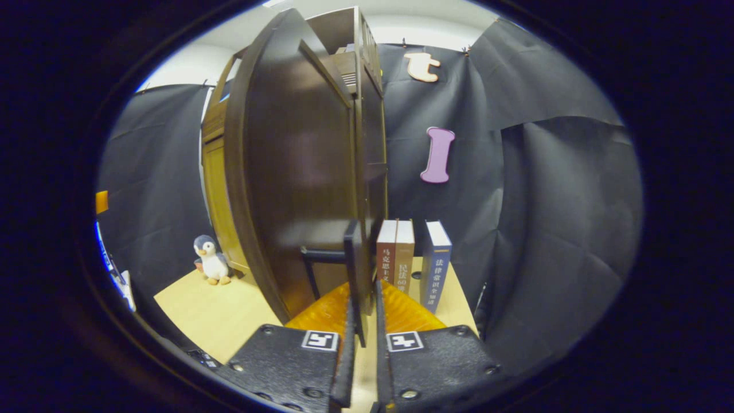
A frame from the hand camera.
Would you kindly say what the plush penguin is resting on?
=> The light wooden tabletop.
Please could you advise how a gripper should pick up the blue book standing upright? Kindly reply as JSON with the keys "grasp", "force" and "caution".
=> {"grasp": "pinch the spine edge across both covers", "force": "firm but gentle", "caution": "lift it straight up and avoid knocking over the neighbouring books"}
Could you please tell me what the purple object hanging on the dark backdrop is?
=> It is a purple decoration shaped like a capital letter I.
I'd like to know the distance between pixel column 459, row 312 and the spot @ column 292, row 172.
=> approximately 44.7 cm
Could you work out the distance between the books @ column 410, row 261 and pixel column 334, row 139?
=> approximately 27.3 cm
